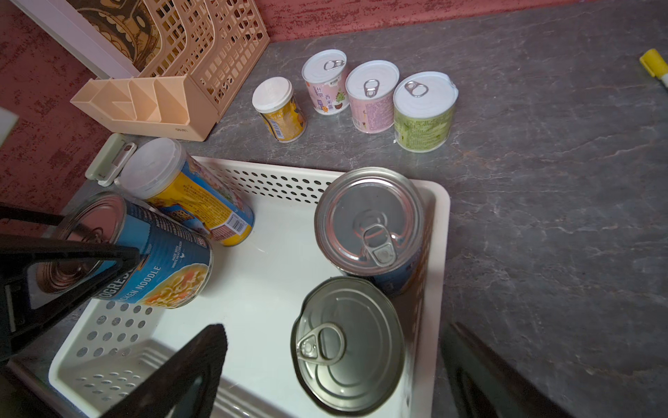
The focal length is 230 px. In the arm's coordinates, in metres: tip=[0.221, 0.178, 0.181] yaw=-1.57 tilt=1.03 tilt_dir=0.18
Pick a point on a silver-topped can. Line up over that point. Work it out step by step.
Silver-topped can: at (370, 211)
Where the gripper would land: (359, 345)
Error right in the picture ≈ 0.014 m
Error up in the picture ≈ 0.087 m
Picture right, in the arm's axes = (cos(yaw), sin(yaw)) = (cos(-1.57), sin(-1.57)) = (0.001, -1.000)
Picture up, in the arm's axes = (-sin(yaw), cos(yaw)) = (1.000, 0.001)
Move = error right * picture right + error up * picture up = 0.014 * (0.001, -1.000) + 0.087 * (1.000, 0.001) = (0.087, -0.014) m
New position = tip + move = (0.221, 0.178) + (0.087, -0.014) = (0.308, 0.164) m
Length of the move = sqrt(0.087^2 + (-0.014)^2) = 0.088 m
Lined up already (within 0.02 m)? 0.088 >= 0.02, so no
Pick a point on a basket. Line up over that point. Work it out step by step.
Basket: at (124, 338)
Where the gripper would land: (359, 345)
Error right in the picture ≈ -0.295 m
Error up in the picture ≈ 0.009 m
Picture right, in the arm's axes = (cos(yaw), sin(yaw)) = (cos(-1.57), sin(-1.57)) = (0.001, -1.000)
Picture up, in the arm's axes = (-sin(yaw), cos(yaw)) = (1.000, 0.001)
Move = error right * picture right + error up * picture up = -0.295 * (0.001, -1.000) + 0.009 * (1.000, 0.001) = (0.009, 0.295) m
New position = tip + move = (0.221, 0.178) + (0.009, 0.295) = (0.230, 0.473) m
Length of the move = sqrt(0.009^2 + 0.295^2) = 0.295 m
Lined up already (within 0.02 m)? 0.295 >= 0.02, so no
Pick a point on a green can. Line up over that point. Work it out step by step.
Green can: at (425, 94)
Where the gripper would land: (359, 345)
Error right in the picture ≈ 0.090 m
Error up in the picture ≈ 0.256 m
Picture right, in the arm's axes = (cos(yaw), sin(yaw)) = (cos(-1.57), sin(-1.57)) = (0.001, -1.000)
Picture up, in the arm's axes = (-sin(yaw), cos(yaw)) = (1.000, 0.001)
Move = error right * picture right + error up * picture up = 0.090 * (0.001, -1.000) + 0.256 * (1.000, 0.001) = (0.256, -0.090) m
New position = tip + move = (0.221, 0.178) + (0.256, -0.090) = (0.477, 0.088) m
Length of the move = sqrt(0.256^2 + (-0.090)^2) = 0.271 m
Lined up already (within 0.02 m)? 0.271 >= 0.02, so no
